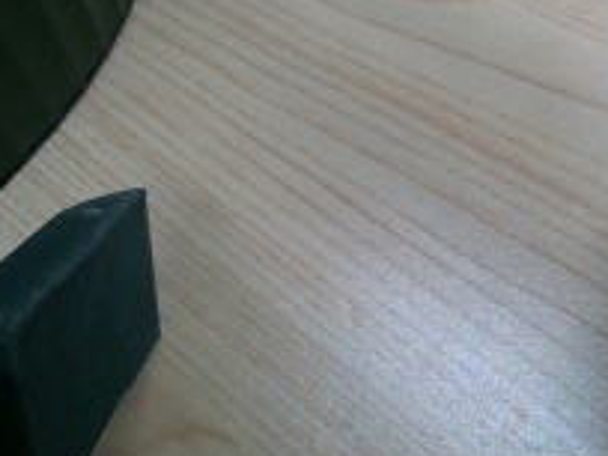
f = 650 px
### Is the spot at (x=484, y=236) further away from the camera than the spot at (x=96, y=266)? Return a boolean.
True

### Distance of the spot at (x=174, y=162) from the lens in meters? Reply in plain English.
About 0.119 m.

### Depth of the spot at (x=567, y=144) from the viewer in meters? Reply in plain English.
Somewhere near 0.113 m.

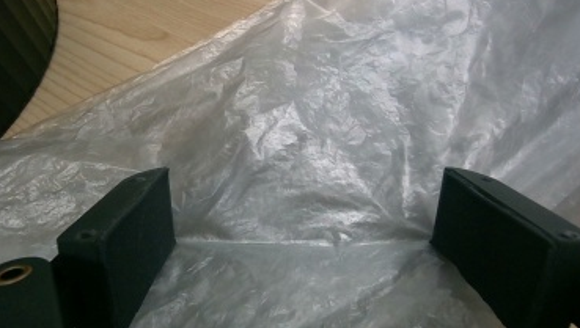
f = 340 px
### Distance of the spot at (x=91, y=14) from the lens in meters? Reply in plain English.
About 0.151 m.

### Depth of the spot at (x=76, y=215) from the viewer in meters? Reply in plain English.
Somewhere near 0.092 m.

